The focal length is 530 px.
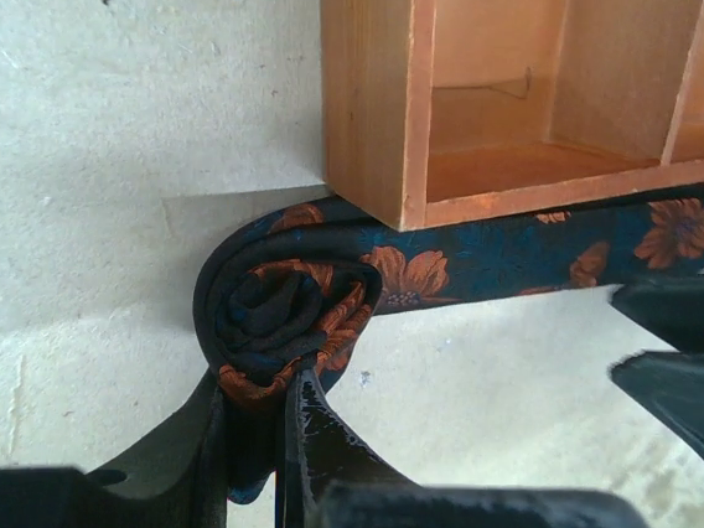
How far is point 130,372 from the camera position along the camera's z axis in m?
0.17

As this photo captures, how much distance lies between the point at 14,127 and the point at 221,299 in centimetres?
7.1

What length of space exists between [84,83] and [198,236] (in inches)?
2.07

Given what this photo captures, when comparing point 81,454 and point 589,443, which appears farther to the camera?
point 589,443

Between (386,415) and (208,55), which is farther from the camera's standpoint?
(386,415)

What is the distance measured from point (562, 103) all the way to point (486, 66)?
3.4 cm

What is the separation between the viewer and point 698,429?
160 mm

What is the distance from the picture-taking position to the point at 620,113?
0.17m

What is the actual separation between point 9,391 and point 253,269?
3.32 inches

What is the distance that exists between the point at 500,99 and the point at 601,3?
0.129 feet

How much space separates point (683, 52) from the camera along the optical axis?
156 mm

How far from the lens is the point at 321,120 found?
16.5 cm

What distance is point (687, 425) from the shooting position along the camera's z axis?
161 mm

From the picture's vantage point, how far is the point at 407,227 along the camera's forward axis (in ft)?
0.44

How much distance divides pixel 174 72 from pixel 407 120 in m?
0.07

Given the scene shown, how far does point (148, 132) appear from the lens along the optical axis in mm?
143

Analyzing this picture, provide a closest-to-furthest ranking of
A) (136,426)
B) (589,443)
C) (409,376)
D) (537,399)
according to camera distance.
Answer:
(136,426) → (409,376) → (537,399) → (589,443)

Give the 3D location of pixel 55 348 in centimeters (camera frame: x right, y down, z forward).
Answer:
(-9.1, 2.6, 15.3)

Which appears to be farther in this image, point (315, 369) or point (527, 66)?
point (527, 66)

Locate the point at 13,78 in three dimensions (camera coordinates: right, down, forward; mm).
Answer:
(-84, -46, 124)

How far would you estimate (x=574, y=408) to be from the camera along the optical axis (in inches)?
11.26

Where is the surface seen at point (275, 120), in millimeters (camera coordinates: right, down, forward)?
(-23, -43, 159)

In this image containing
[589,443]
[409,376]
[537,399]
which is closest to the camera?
[409,376]
